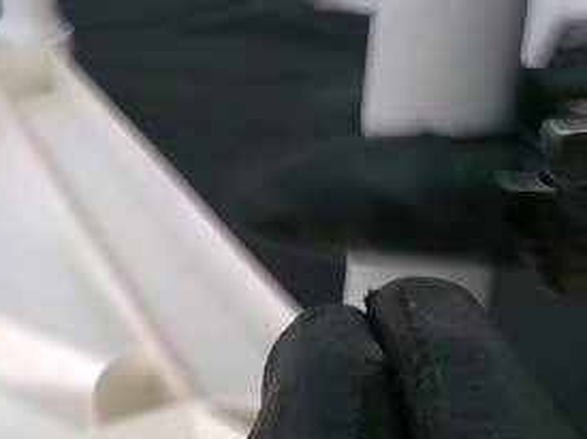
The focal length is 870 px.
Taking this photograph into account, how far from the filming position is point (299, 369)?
7.7 centimetres

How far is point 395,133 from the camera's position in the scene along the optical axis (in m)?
0.186

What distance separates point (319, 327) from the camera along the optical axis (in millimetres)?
85

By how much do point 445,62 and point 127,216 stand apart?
247 millimetres

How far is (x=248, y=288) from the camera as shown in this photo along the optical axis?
0.321 meters

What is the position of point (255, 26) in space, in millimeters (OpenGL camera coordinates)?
(-36, 183, -823)

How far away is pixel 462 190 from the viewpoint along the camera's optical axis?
0.572 feet

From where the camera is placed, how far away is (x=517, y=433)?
0.214ft

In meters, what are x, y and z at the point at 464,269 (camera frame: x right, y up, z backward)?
(0.037, -0.011, -0.188)

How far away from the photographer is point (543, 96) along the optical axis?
0.175 m

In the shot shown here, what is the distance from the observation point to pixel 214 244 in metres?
0.351

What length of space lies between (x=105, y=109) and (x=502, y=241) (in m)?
0.355

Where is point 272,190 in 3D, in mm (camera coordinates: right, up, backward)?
(-5, 7, -190)

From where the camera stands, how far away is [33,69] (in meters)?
0.587
